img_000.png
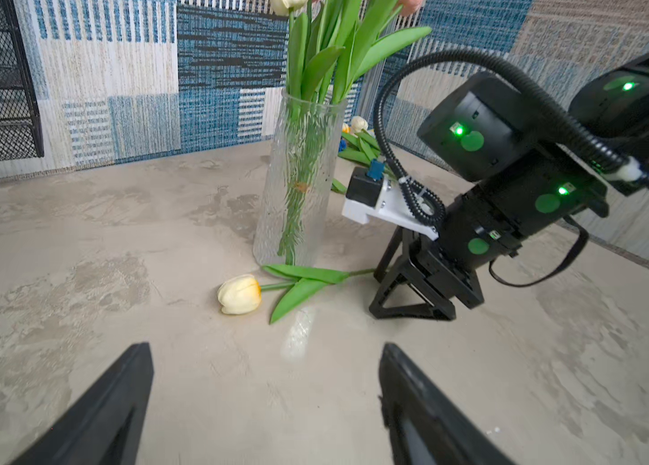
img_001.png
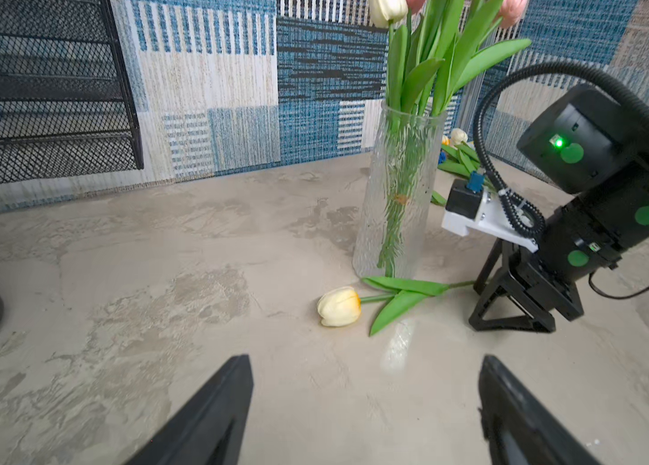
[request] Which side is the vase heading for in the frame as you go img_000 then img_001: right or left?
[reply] right
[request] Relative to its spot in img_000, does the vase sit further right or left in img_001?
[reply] right
